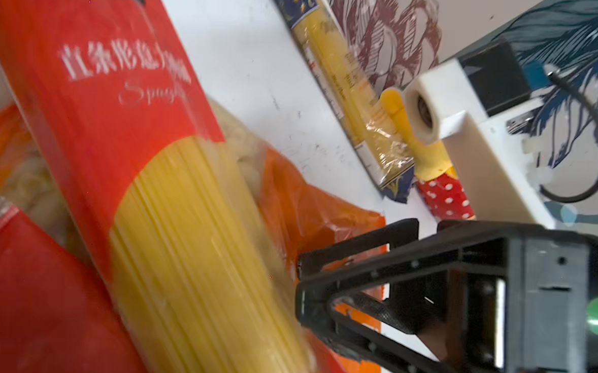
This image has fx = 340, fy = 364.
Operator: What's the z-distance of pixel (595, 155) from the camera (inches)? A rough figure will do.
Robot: I'd estimate 18 in.
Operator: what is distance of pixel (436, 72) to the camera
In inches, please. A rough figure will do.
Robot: The camera is 7 in from pixel (436, 72).
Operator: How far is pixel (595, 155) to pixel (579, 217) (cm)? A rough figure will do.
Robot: I'd say 8 cm.
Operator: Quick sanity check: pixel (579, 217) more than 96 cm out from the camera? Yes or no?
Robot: no
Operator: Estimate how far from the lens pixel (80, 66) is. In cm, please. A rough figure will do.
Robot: I'd say 12 cm.
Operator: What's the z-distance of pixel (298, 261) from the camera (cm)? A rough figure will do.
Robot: The depth is 21 cm.
